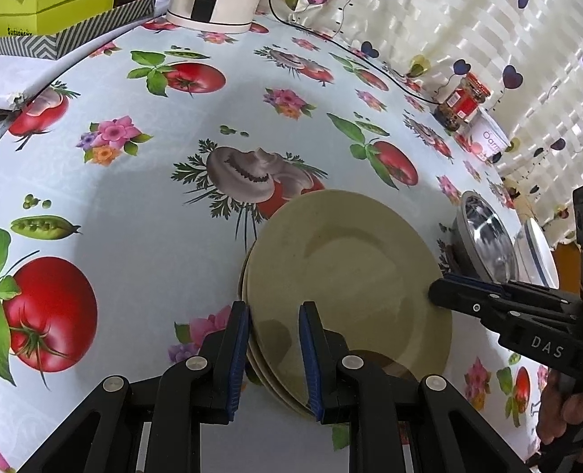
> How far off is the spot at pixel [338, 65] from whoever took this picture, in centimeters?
Roughly 41.1cm from the viewpoint.
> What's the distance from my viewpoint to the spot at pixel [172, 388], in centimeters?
It's roughly 6.3cm from the lens.
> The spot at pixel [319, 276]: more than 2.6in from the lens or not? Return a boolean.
true
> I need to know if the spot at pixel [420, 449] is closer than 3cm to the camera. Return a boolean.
false
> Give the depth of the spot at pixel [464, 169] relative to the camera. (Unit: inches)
The depth is 16.3in.
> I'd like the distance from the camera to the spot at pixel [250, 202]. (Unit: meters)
The depth is 0.191m.
